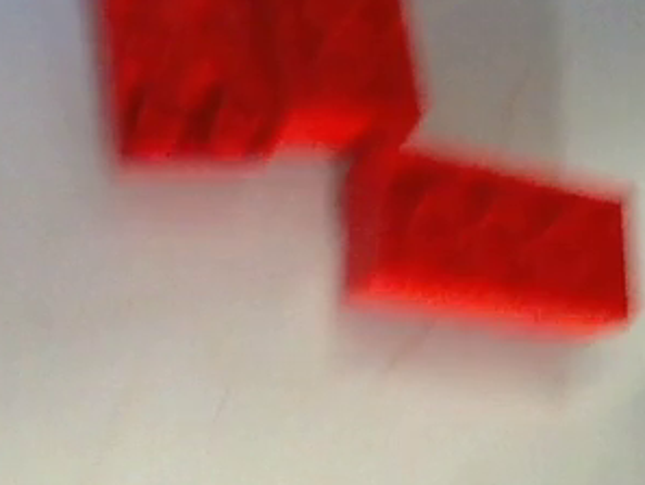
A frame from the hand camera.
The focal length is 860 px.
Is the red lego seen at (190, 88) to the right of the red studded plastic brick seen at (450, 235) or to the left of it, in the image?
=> left
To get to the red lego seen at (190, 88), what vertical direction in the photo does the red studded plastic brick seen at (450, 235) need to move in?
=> up
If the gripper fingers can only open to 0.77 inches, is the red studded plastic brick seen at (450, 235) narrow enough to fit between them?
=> No
